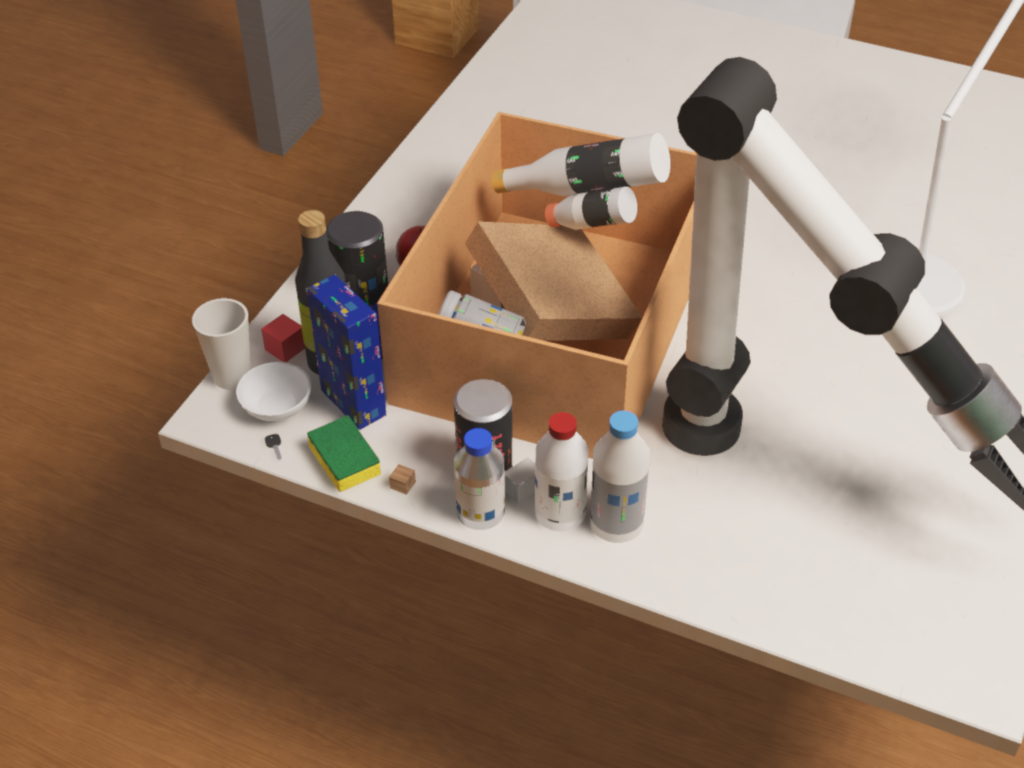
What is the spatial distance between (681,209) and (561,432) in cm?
50.4

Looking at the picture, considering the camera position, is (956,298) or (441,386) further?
(956,298)

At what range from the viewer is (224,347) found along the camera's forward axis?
174.5 cm

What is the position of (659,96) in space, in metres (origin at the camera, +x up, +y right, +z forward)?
(0.446, 0.229, 2.243)

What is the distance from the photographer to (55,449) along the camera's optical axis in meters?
2.55

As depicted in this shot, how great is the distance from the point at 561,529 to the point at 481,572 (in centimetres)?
73.0

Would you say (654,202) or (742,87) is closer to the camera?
(742,87)

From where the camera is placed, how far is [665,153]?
5.851 feet

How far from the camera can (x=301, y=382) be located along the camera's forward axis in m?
1.79

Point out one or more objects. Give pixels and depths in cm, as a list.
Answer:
- key (274, 444): 173.9 cm

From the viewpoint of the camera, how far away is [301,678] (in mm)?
2216

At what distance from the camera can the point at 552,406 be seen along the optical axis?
1684 millimetres

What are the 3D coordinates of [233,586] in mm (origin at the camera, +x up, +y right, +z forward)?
(-327, -450, 2337)

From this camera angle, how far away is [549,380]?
1.66 metres

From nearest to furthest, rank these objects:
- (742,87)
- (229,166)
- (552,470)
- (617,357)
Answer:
(742,87), (552,470), (617,357), (229,166)

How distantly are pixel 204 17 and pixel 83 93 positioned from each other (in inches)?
15.45

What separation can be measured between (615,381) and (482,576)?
81.1 cm

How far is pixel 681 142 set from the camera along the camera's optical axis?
216.0 cm
